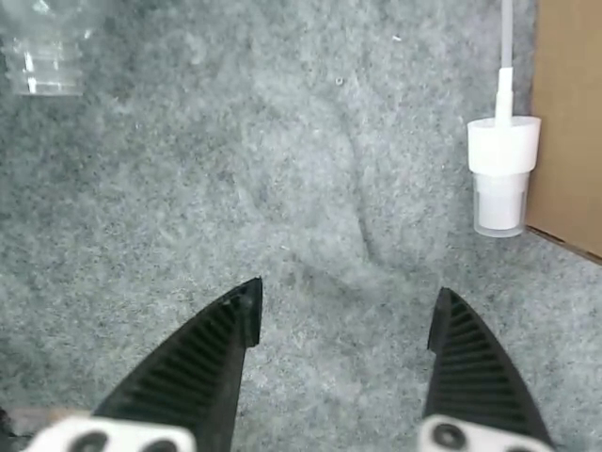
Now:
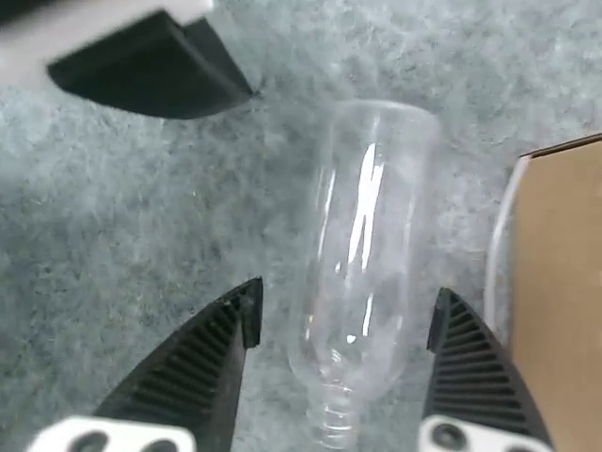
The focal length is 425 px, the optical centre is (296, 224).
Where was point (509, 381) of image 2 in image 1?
on the gripper
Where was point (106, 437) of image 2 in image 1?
on the gripper
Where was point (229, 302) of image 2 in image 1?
on the gripper
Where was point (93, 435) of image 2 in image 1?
on the gripper
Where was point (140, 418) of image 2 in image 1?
on the gripper
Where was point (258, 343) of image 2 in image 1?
on the gripper
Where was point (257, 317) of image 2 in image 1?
on the gripper
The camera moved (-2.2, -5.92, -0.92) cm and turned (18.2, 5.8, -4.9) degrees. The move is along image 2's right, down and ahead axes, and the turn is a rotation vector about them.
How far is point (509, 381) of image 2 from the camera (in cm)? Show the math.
Same point in image 1: it moves with the camera, so can't triangulate
Estimated depth ≈ 8.9 cm
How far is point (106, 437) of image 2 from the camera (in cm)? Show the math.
Same point in image 1: it moves with the camera, so can't triangulate
Estimated depth ≈ 7.0 cm
